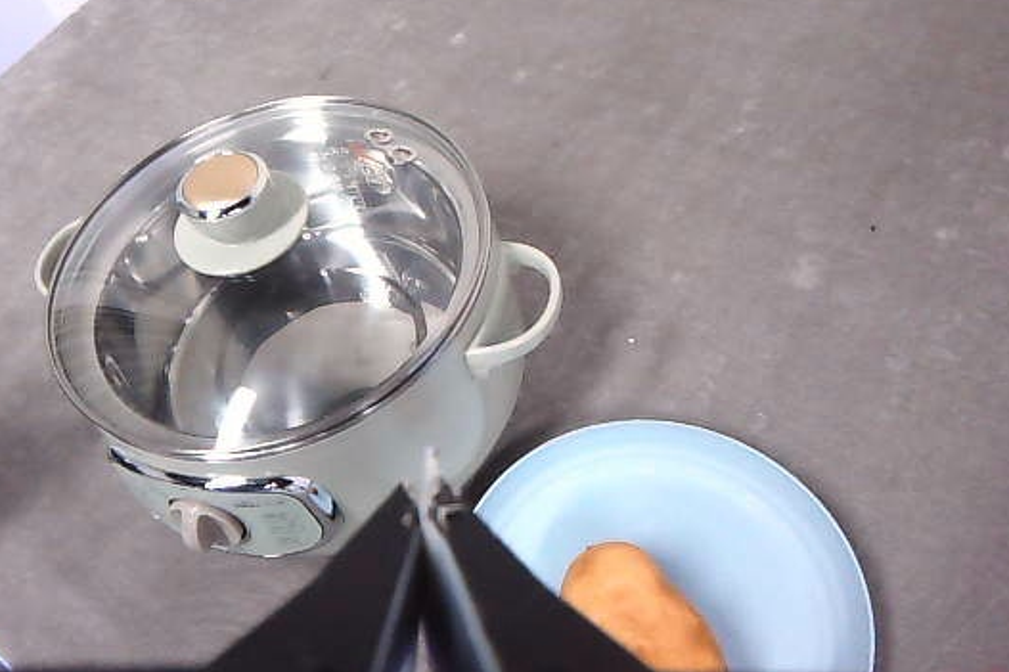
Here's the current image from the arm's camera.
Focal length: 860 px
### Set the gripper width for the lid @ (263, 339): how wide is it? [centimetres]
23.8 centimetres.

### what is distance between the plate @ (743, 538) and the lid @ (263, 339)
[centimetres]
31.7 centimetres.

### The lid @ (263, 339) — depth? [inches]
22.5 inches.

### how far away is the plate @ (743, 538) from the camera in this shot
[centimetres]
44.6 centimetres.

